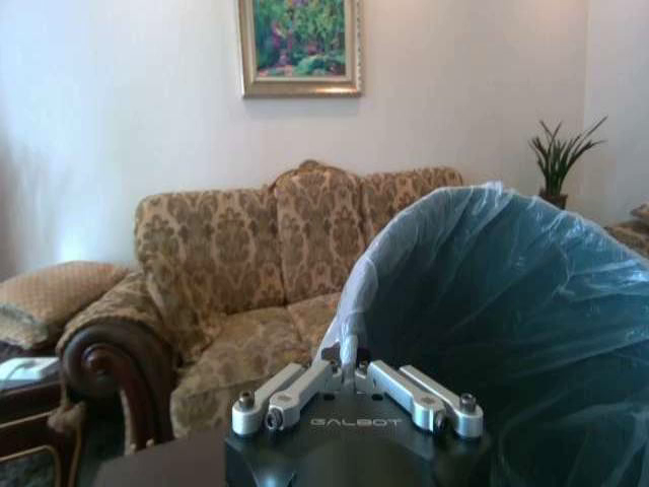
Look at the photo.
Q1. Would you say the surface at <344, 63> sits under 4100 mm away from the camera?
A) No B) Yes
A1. B)

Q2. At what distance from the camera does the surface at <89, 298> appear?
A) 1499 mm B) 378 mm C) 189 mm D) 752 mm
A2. A)

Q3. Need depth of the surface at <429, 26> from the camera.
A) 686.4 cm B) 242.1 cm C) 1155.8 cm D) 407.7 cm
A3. B)

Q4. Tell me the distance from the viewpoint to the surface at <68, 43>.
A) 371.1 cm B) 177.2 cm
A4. B)

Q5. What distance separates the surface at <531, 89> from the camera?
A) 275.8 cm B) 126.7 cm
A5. A)

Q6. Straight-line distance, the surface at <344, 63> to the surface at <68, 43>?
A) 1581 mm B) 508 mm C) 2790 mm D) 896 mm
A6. A)

